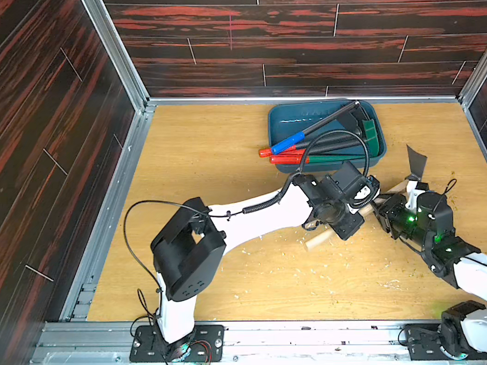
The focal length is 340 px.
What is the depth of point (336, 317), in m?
0.791
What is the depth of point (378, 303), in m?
0.811
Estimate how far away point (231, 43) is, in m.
1.065
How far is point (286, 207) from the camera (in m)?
0.557
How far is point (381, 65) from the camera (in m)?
1.145
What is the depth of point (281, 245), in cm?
89.6
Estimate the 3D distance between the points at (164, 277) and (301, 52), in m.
0.801
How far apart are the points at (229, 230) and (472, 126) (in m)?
1.062
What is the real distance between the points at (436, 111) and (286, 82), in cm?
54.3
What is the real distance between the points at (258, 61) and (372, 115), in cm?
41.5
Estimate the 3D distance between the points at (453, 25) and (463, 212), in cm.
55.1
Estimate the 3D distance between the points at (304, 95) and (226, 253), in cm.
86.0
